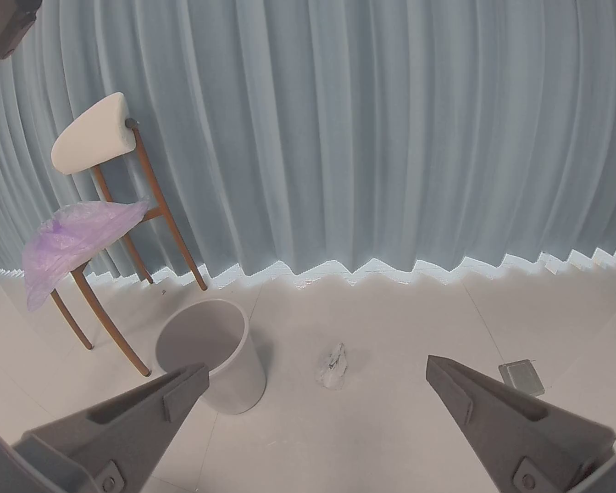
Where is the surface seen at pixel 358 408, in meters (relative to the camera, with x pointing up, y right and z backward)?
(-0.394, 0.120, -0.500)

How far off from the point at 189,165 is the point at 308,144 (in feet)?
1.39

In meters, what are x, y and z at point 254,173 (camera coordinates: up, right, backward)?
(0.255, -0.188, -0.813)

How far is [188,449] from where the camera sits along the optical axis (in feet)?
1.41

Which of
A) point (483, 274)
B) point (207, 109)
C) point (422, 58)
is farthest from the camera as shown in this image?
point (483, 274)

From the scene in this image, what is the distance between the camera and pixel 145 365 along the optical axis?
2.051 ft

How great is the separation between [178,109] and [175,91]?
64 millimetres

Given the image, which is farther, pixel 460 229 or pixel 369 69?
pixel 460 229

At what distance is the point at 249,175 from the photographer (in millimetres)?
797

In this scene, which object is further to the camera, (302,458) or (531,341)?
(531,341)

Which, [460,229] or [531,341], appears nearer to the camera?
[531,341]

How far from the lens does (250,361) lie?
0.51m

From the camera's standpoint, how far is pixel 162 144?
70.4cm

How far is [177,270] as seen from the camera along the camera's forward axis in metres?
0.99

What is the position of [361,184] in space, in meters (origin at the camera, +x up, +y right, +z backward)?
(0.207, 0.178, -0.774)

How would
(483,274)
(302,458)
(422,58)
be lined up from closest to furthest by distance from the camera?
1. (302,458)
2. (422,58)
3. (483,274)

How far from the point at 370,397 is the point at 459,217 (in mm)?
681

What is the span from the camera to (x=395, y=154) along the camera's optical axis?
0.69 metres

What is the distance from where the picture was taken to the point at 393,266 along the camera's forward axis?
920 mm

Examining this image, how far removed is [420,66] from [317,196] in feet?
1.70

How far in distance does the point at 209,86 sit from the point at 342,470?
107.0 centimetres

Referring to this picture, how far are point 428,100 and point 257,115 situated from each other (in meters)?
0.52

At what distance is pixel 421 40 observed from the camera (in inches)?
19.02
